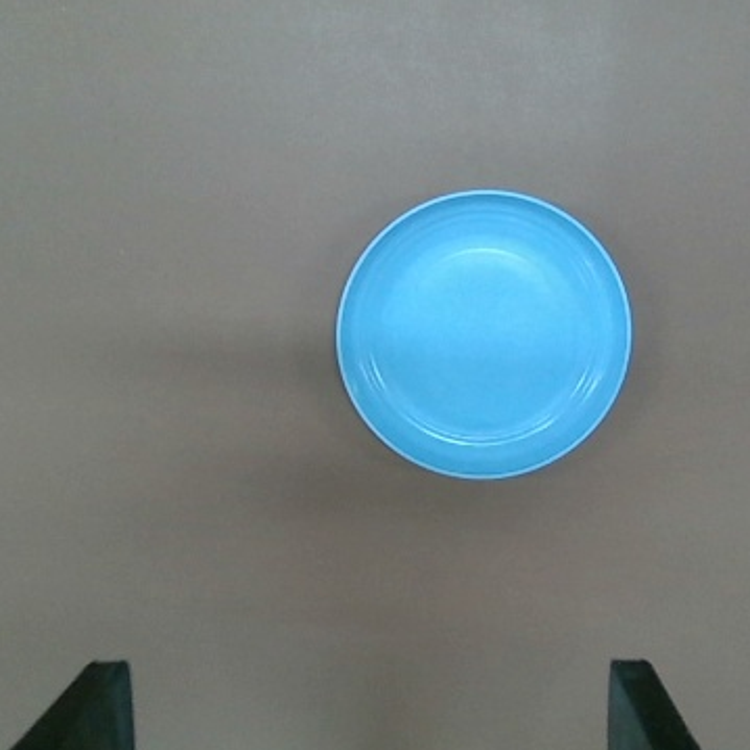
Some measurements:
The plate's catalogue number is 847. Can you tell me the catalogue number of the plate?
The plate's catalogue number is 847.

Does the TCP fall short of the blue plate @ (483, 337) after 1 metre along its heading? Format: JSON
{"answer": false}

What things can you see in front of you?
A blue plate and two dark gripper fingers

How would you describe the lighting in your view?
Dim and soft, with faint shadows

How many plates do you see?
I see one plate.

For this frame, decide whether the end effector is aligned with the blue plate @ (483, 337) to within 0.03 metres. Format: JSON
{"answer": false}

